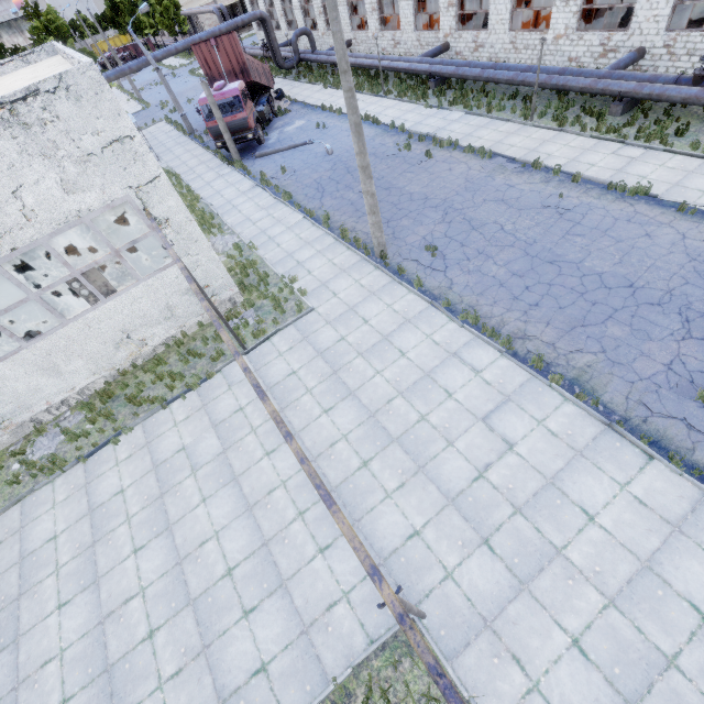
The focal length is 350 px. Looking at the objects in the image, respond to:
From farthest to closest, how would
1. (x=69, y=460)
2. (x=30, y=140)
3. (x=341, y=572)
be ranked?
1. (x=69, y=460)
2. (x=30, y=140)
3. (x=341, y=572)

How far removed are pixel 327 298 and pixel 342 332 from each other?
1974 millimetres

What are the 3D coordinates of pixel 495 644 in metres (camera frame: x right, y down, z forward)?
(2.63, 5.34, 6.44)

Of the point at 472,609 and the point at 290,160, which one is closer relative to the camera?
the point at 472,609

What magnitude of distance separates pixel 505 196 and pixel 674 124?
8.14 meters

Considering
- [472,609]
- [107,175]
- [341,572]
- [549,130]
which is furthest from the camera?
[549,130]

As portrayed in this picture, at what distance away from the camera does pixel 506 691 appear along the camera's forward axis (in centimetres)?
605

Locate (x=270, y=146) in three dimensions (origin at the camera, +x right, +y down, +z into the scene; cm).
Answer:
(-575, -1440, 2470)

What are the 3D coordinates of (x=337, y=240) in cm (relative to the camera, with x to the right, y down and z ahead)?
(-66, -496, 1564)

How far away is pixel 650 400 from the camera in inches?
328

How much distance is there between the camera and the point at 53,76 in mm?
8258

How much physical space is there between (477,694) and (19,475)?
1416cm

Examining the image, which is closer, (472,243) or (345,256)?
(472,243)

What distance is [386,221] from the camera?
1566 cm

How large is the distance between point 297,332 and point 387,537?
730cm

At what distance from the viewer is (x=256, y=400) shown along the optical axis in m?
11.2

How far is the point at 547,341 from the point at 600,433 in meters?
2.87

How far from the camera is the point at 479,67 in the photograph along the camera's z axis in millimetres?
21750

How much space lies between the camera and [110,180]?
9.92 metres

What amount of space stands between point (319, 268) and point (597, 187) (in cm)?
1139

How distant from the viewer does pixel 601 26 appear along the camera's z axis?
21.0 metres

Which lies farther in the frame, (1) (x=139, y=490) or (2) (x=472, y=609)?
(1) (x=139, y=490)

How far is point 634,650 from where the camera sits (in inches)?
236
